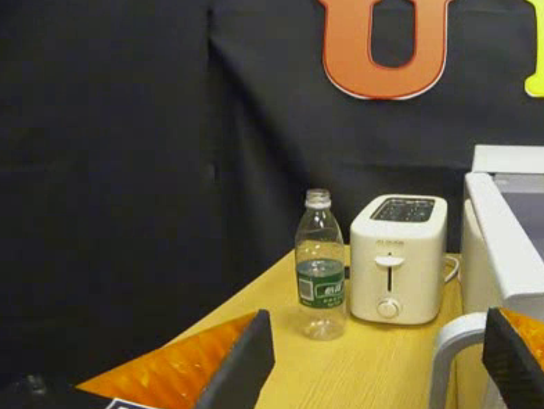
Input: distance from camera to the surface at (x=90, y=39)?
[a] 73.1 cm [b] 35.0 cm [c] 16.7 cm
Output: a
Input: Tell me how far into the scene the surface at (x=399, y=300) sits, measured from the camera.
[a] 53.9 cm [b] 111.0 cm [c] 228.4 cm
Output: a
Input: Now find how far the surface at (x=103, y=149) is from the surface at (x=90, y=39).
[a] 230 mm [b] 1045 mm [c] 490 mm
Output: a
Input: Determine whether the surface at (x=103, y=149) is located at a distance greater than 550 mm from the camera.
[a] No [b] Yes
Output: b
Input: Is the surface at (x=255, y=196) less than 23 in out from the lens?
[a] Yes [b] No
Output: b
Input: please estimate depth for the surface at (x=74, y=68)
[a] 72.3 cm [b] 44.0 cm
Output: a
